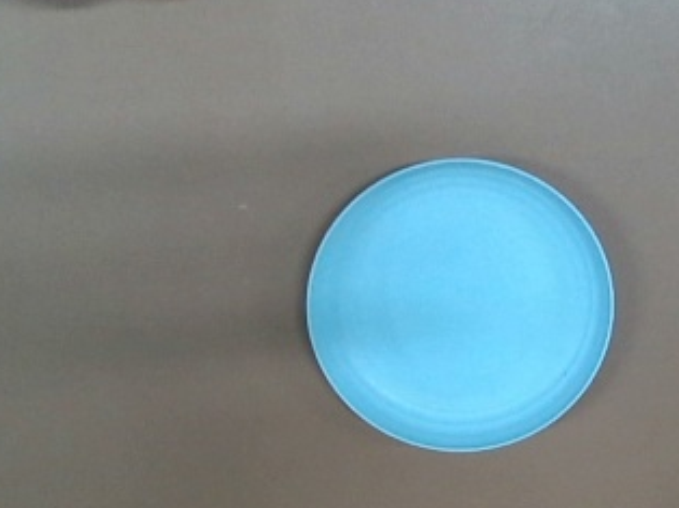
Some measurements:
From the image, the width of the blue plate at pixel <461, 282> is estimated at 8 in.
